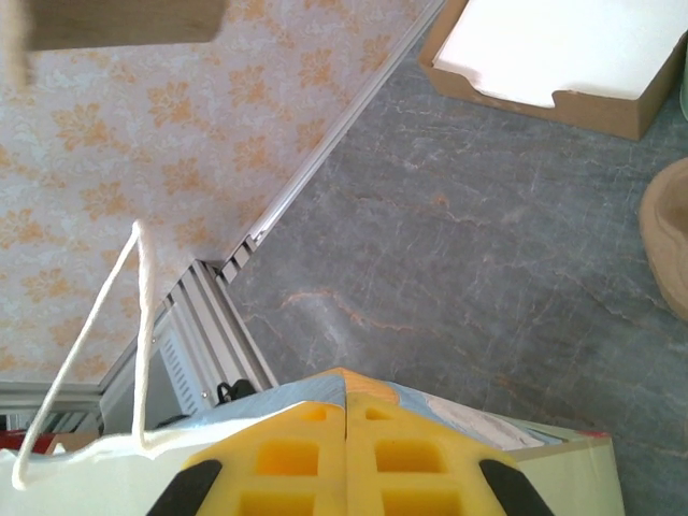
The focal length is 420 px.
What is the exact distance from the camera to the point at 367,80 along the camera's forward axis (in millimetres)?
596

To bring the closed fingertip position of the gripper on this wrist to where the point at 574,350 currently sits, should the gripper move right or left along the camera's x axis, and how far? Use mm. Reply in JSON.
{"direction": "right", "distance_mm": 174}

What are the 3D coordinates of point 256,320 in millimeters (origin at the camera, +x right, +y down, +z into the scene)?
(-115, 83, 525)

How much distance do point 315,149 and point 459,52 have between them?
0.26m

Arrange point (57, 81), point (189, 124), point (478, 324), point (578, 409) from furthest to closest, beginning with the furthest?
point (189, 124) → point (57, 81) → point (478, 324) → point (578, 409)

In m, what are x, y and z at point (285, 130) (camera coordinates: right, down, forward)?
(-0.086, -0.170, 0.576)

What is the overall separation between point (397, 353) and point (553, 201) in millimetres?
196

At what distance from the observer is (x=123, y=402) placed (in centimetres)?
63.1

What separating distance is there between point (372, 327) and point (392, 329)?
2.4 centimetres

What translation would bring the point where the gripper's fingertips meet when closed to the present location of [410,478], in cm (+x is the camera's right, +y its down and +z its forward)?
(0.8, -0.4, -3.5)

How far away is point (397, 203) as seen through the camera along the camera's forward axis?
17.84 inches

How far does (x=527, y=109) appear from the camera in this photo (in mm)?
380

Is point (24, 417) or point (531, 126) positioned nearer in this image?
point (531, 126)

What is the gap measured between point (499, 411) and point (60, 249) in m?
0.52

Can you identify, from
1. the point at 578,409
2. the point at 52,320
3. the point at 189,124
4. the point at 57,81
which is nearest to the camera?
the point at 578,409

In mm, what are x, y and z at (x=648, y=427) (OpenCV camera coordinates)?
(205, 118, 284)

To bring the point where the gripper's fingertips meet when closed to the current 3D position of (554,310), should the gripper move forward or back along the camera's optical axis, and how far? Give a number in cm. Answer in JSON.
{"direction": "forward", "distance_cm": 24.4}

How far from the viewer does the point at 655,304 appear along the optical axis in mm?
301

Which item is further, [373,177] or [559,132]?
[373,177]

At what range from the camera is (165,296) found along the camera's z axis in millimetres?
645

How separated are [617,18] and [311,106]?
1.185 ft

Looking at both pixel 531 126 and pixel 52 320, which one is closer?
pixel 531 126

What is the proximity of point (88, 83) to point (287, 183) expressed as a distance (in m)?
0.28

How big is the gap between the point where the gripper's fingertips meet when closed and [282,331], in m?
0.41

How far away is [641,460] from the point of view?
28.2 cm

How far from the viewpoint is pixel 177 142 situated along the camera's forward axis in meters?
0.50

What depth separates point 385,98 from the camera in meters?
0.51
